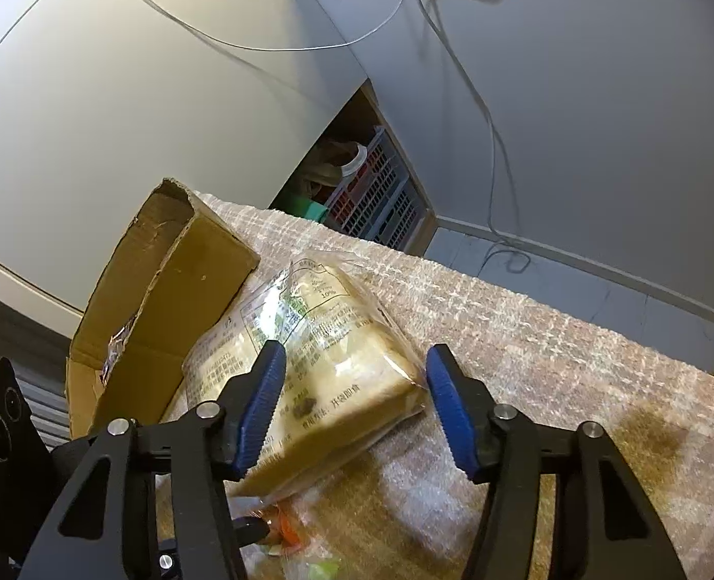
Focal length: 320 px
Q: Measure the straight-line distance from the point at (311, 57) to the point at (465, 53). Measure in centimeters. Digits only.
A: 25.8
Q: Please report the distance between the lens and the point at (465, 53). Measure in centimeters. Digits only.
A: 36.6
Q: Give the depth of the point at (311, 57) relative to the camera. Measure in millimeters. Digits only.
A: 430
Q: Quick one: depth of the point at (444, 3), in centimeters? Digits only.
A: 29.8
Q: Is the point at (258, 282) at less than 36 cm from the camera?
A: Yes.
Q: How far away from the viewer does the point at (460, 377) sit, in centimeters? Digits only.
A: 9.1
